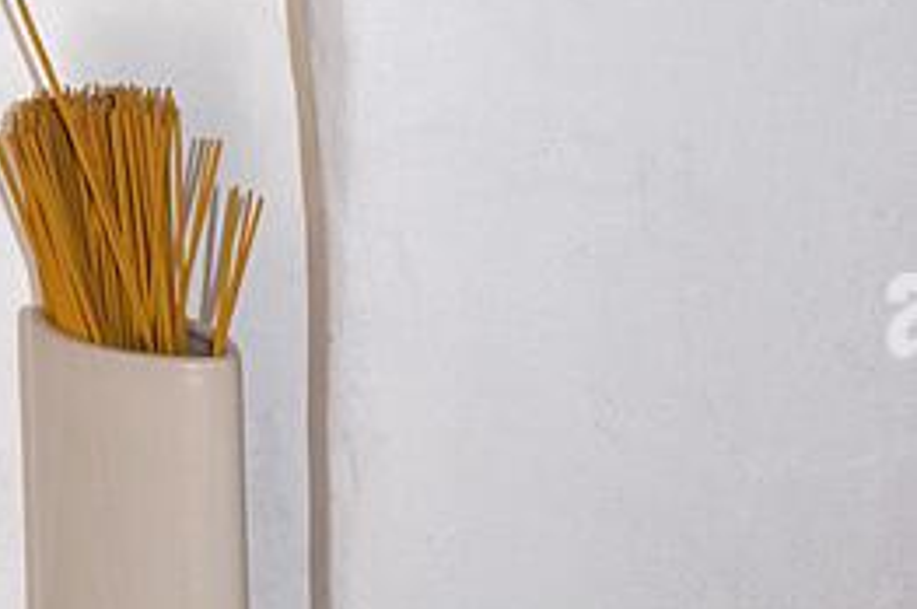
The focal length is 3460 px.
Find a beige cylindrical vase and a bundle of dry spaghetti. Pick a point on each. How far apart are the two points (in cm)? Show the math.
Beige cylindrical vase: at (131, 502), depth ≈ 164.8 cm
Bundle of dry spaghetti: at (120, 211), depth ≈ 164.1 cm
Offset across the image ≈ 13.9 cm
Depth offset = 164.8 − 164.1 = 0.7 cm
Straight-line distance = √(offset across the image² + depth offset²) = √(13.9² + 0.7²) = 13.9 cm
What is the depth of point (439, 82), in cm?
160.5
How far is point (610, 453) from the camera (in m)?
1.629
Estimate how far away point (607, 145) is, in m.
1.610
